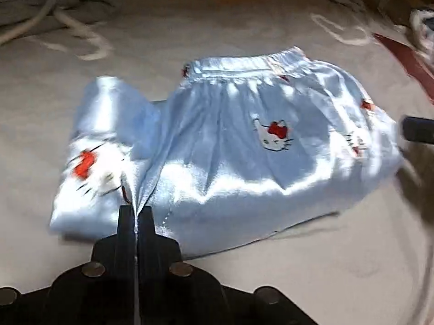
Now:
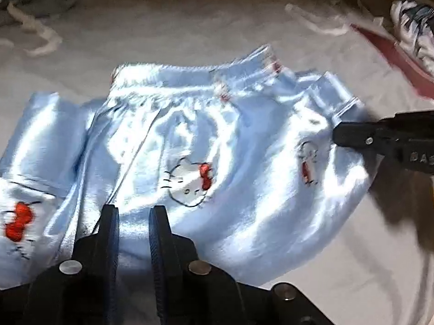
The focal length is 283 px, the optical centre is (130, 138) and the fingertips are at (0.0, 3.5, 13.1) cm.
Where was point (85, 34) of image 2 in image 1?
[132, 41]
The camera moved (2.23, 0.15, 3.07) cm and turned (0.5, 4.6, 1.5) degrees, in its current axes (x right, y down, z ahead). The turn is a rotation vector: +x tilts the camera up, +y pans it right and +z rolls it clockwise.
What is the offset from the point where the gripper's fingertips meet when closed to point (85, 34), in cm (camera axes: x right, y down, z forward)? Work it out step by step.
In image 1: (132, 41)
Lens distortion: too large to triangulate
Estimated depth: about 28.6 cm
Right of the camera: about -4.8 cm
Down from the camera: about -11.2 cm
From the fingertips = (right, down, depth) - fingertips = (-4.8, -11.2, 28.6) - (0.0, 3.5, 13.1) = (-4.8, -14.7, 15.5) cm
Would the fingertips close on that exact spot? no
